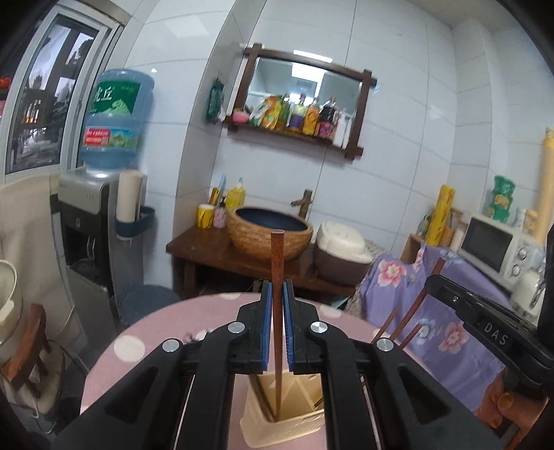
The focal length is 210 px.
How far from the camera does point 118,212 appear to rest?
0.583 metres

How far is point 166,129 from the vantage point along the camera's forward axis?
70.3cm

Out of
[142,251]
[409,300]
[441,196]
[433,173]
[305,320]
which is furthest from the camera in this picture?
[433,173]

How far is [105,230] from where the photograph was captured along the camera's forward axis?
564mm

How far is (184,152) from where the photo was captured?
2.466 feet

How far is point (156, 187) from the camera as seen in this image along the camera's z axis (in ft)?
2.545

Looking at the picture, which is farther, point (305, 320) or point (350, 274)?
point (350, 274)

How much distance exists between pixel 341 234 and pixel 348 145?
21.82 inches

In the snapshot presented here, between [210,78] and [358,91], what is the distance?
0.818 meters

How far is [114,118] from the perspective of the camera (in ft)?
1.605

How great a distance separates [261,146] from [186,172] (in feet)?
1.507

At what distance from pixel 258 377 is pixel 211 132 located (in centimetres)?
104.6

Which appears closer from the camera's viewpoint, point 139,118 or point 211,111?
point 139,118

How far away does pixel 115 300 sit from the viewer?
665 mm

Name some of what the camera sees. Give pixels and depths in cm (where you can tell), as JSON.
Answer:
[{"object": "pink dotted table", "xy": [139, 346], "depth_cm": 32.1}, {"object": "microwave", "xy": [495, 246]}, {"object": "brown wooden chopstick", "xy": [277, 263]}, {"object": "water dispenser", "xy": [94, 222]}, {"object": "cream plastic utensil holder", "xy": [277, 429]}]

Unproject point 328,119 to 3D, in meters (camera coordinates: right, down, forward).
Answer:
(0.255, -0.566, 0.939)

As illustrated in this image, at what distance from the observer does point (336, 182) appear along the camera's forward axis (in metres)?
1.144

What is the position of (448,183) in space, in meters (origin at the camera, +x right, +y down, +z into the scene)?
(1.161, -0.329, 1.070)
